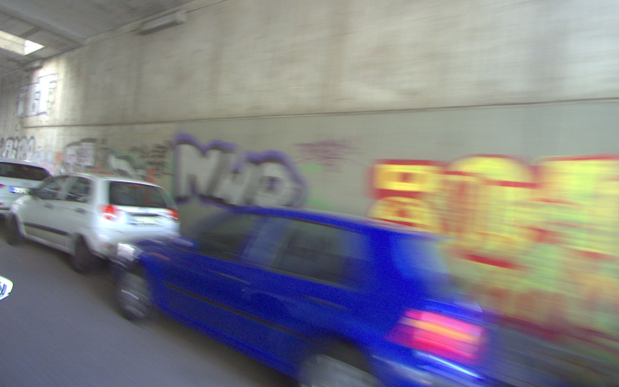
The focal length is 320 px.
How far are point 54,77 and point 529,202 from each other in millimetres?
13765

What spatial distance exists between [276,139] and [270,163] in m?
0.43

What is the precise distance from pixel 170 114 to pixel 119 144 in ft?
7.07

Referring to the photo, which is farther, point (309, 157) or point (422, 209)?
point (309, 157)

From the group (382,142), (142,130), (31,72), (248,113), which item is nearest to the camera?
(382,142)

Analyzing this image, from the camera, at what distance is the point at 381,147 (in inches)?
174

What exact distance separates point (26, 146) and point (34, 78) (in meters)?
2.41

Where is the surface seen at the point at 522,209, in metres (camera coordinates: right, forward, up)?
(2.35, 3.53, -0.07)

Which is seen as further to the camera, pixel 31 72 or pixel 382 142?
pixel 31 72

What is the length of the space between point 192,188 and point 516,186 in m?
5.56

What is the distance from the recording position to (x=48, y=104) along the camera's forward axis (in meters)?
10.8

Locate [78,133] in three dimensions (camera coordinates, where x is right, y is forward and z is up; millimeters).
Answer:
(-6889, 9441, 1961)

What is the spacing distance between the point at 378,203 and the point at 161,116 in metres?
5.56

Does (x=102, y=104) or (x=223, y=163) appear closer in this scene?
(x=223, y=163)

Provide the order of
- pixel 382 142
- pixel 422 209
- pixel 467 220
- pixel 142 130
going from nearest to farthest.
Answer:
pixel 467 220, pixel 422 209, pixel 382 142, pixel 142 130

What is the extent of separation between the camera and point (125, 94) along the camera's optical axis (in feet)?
26.7

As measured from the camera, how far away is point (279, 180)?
531cm

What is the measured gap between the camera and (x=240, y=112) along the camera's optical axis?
19.5 ft

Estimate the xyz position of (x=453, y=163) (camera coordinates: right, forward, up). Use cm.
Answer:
(176, 393, 46)

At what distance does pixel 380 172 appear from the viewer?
4.40 m

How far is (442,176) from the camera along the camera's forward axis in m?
3.97

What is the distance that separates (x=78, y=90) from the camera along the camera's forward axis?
963 centimetres

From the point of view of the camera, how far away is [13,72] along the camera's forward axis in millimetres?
13009
